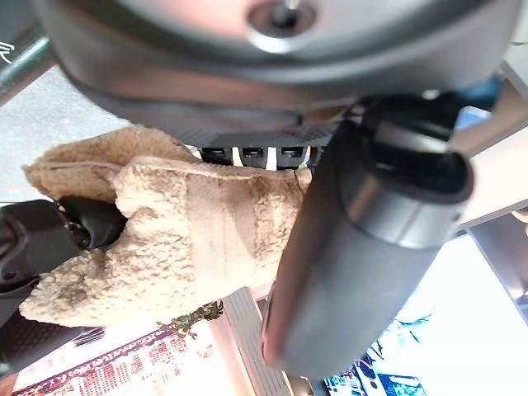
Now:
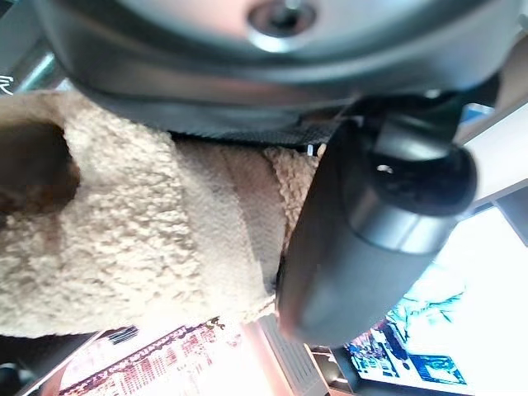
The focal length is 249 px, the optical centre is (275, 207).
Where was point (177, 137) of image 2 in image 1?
moved
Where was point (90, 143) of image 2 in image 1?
moved
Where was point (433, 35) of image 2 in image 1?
on the gripper
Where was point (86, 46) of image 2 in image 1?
on the gripper
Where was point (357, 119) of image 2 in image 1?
on the gripper
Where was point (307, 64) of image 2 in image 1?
on the gripper
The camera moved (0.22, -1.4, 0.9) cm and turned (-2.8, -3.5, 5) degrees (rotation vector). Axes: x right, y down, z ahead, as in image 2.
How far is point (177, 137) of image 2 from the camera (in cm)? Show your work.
Match in image 1: it moved, so can't triangulate
Depth ≈ 6.8 cm
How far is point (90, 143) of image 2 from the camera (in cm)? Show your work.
Match in image 1: it moved, so can't triangulate
Depth ≈ 6.5 cm
